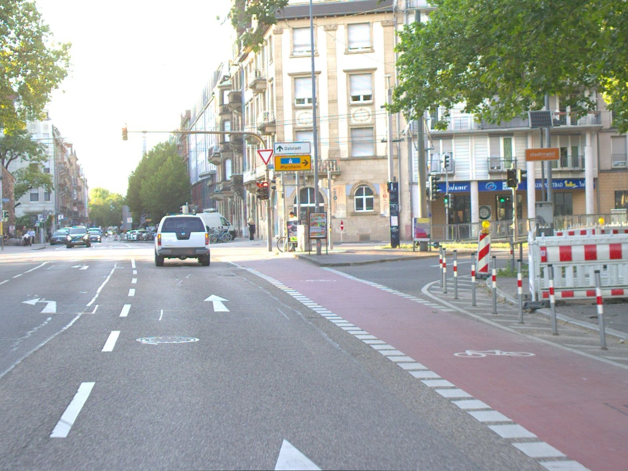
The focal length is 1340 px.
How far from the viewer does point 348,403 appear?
10970mm

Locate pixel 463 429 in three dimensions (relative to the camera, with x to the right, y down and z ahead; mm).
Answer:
(1077, 1388, 9684)

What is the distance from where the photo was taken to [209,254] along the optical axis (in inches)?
1844

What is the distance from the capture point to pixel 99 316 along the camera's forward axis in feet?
66.8

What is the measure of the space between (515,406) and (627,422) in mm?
1094

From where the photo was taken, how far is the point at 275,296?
26.0 metres

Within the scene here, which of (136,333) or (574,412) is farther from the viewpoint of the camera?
(136,333)

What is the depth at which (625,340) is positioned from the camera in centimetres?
1689

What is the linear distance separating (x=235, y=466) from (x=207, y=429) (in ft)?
4.18

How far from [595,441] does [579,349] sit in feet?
21.2

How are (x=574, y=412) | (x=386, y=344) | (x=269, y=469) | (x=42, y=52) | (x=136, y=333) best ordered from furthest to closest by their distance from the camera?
(x=42, y=52)
(x=136, y=333)
(x=386, y=344)
(x=574, y=412)
(x=269, y=469)

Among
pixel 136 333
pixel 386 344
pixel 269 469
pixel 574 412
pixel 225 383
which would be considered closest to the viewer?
pixel 269 469

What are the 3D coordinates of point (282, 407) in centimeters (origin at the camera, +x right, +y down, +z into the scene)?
(-25, 138, 1082)

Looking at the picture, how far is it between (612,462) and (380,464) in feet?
4.73

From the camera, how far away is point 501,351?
15.4 m

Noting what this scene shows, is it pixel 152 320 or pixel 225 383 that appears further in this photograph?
pixel 152 320

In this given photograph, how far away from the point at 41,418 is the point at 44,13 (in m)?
49.3

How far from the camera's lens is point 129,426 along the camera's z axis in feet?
32.0

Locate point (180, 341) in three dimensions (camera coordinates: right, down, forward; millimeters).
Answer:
(-1604, 1271, 16175)

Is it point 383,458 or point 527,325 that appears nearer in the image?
point 383,458

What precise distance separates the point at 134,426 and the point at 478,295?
1717 centimetres

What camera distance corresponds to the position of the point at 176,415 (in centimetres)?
1027

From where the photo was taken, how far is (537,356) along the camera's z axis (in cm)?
1480
